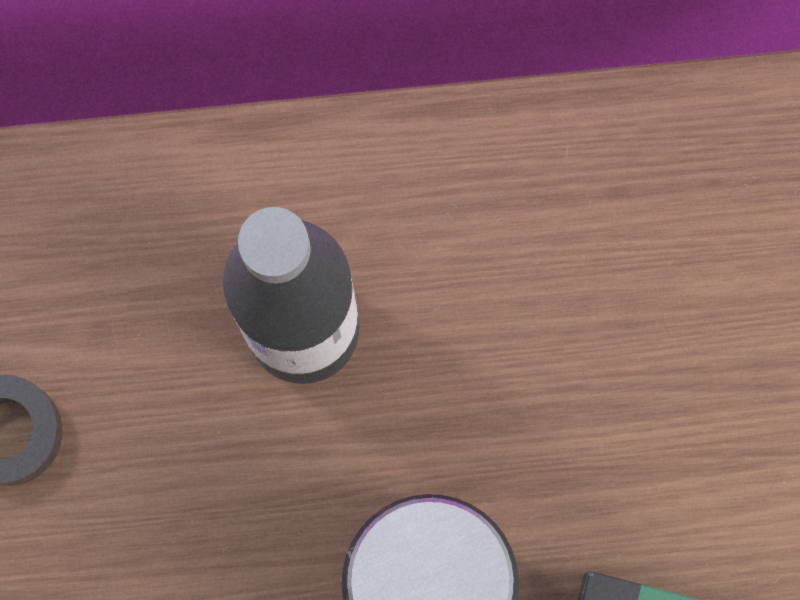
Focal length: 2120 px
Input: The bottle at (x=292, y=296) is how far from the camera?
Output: 37.4 inches
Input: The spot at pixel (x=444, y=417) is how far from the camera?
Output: 44.2 inches
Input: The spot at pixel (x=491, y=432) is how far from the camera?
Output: 44.1 inches
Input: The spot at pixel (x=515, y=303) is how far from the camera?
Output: 44.6 inches
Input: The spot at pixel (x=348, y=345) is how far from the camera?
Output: 42.8 inches
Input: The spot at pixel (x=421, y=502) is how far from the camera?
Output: 38.8 inches
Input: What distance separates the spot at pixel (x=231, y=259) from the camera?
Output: 38.9 inches
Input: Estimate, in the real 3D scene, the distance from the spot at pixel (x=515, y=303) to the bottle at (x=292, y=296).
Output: 8.4 inches
